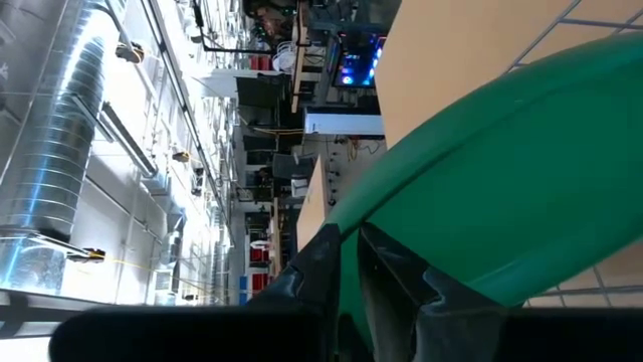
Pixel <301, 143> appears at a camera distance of fifteen feet.
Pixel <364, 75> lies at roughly ten feet from the camera.
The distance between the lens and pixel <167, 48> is thirteen feet.
